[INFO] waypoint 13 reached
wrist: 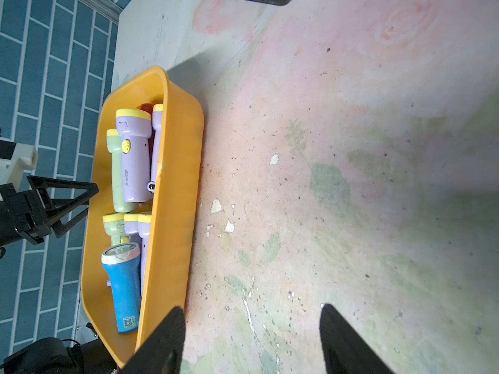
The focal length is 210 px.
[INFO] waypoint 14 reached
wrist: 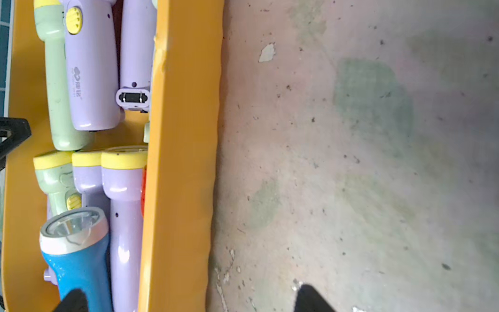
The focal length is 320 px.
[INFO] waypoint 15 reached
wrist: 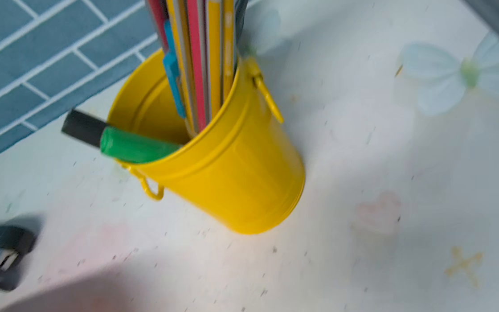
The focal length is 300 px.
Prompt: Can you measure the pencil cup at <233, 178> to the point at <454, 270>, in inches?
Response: 6.3 inches.

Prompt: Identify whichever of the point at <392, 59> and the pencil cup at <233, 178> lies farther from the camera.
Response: The point at <392, 59>.

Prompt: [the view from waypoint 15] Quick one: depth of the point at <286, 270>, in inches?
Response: 9.2 inches.

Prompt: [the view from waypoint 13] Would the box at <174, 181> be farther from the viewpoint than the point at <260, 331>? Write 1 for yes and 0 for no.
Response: 1

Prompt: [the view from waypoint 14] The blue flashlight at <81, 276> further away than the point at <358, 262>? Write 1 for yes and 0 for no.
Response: 1

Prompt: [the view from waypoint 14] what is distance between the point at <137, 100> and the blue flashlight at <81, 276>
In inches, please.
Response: 4.7 inches.

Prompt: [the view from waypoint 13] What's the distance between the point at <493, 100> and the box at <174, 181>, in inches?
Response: 10.7 inches.

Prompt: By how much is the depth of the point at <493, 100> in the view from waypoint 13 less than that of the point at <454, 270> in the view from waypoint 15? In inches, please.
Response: 1.7 inches.

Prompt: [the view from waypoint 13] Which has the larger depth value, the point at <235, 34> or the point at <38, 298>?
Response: The point at <38, 298>.

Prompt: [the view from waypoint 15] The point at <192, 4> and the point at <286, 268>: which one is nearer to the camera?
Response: The point at <192, 4>.

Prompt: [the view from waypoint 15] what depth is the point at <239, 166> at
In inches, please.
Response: 7.9 inches.

